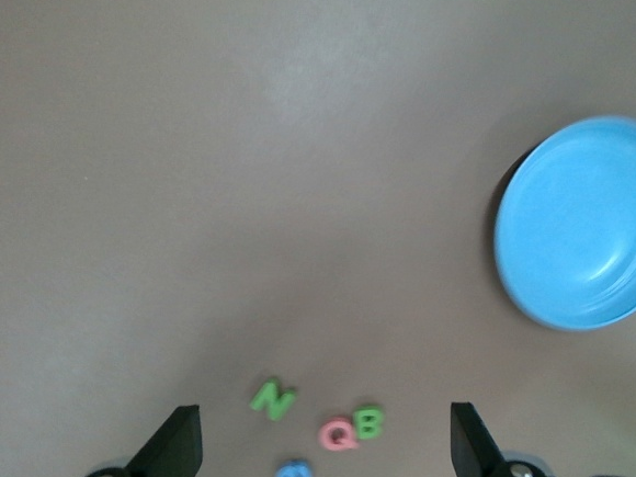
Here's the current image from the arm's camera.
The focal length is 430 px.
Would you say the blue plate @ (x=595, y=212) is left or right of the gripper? Right.
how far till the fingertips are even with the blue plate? 26 cm.
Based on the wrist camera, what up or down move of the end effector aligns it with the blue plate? 7 cm up.
